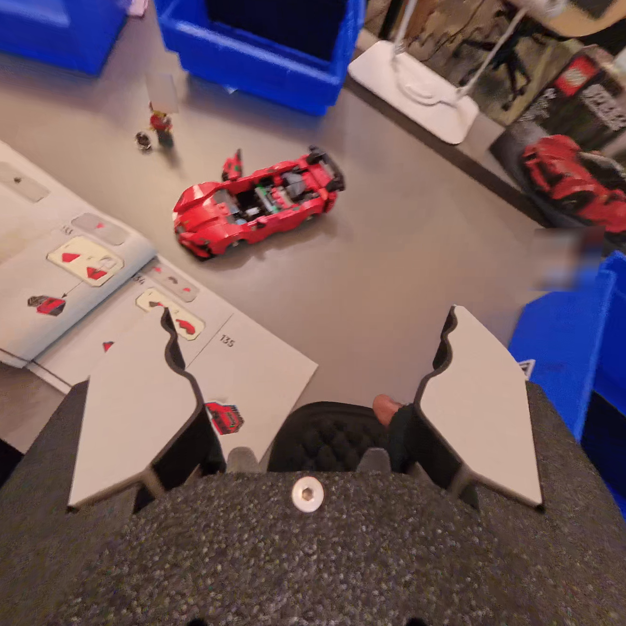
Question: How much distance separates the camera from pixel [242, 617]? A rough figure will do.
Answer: Around 0.04 metres.

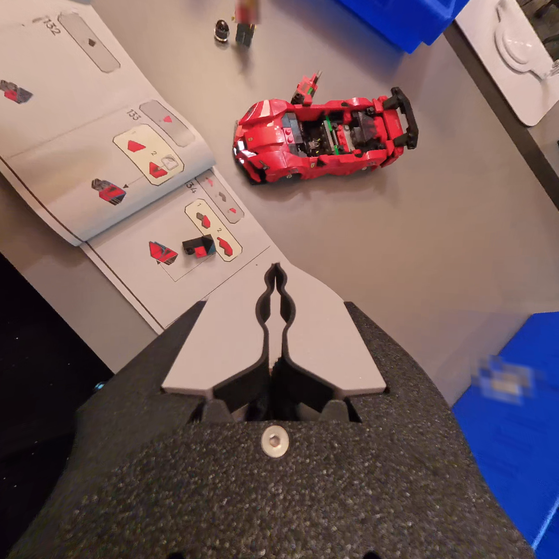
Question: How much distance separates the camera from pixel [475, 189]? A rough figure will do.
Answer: Around 0.31 metres.

